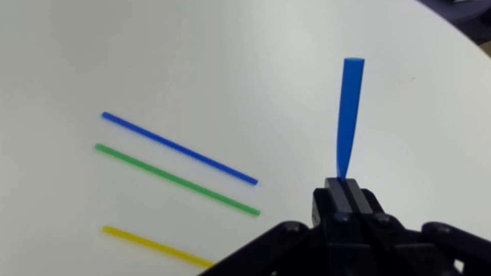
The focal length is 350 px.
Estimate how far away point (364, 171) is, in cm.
57.4
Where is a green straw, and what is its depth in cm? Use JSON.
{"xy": [101, 147], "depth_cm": 48.9}
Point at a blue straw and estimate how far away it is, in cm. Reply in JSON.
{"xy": [109, 117], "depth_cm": 51.2}
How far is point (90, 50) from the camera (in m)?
0.557
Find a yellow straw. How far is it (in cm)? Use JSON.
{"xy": [109, 230], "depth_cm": 44.4}
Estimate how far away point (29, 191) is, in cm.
44.3
